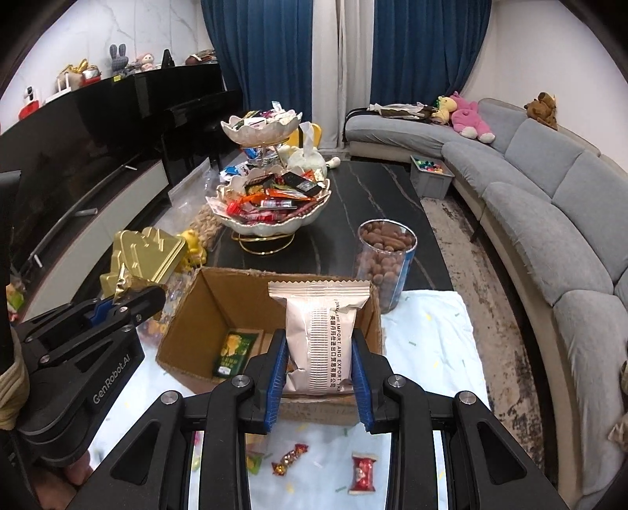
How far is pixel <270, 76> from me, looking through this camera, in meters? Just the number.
1.818
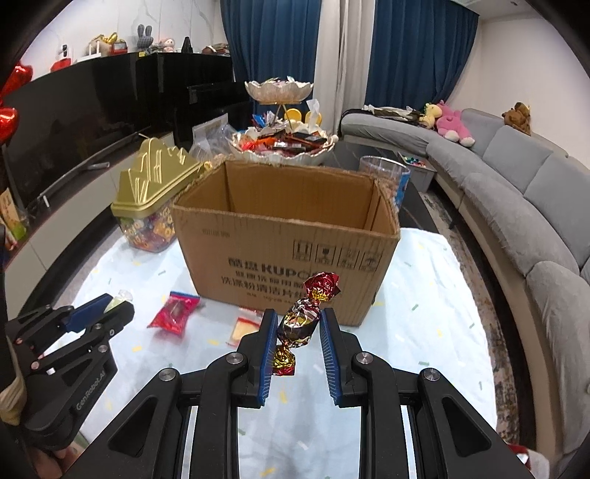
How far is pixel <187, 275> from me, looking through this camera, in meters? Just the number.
0.338
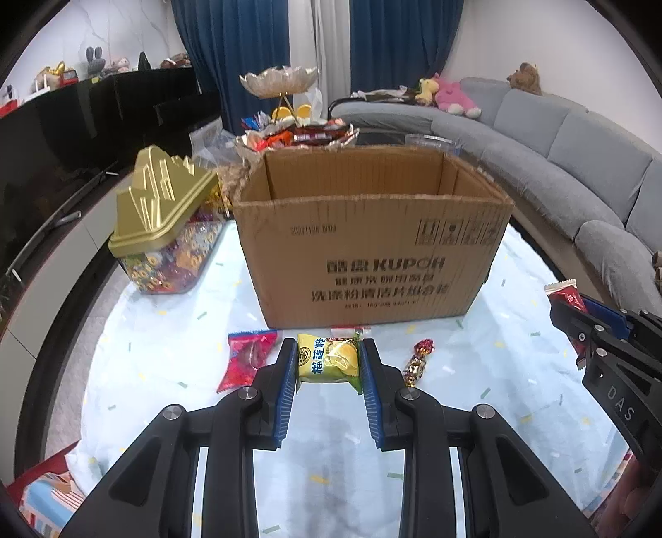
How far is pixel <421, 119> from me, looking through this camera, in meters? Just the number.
1.528
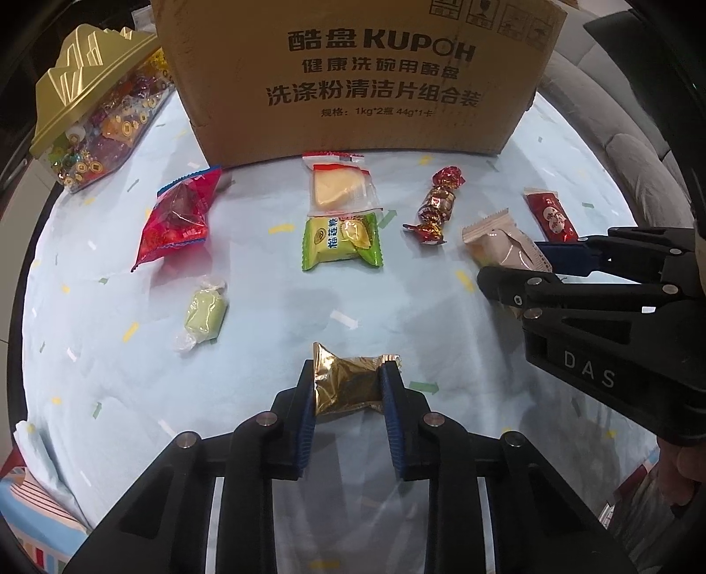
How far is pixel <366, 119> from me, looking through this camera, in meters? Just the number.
0.146
